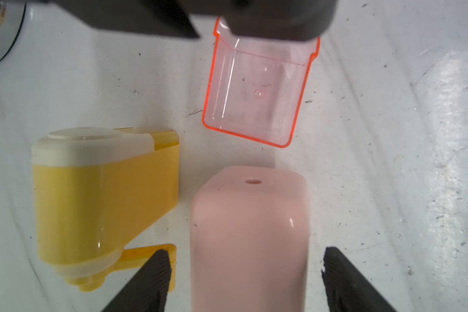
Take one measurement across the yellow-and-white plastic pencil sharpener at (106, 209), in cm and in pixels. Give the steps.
Real span: about 8.2 cm
Edges: (35, 209), (171, 209)
Apparent span = 171 - 35 = 136 px
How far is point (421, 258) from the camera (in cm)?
14.4
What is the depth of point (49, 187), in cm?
10.2
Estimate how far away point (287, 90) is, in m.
0.15
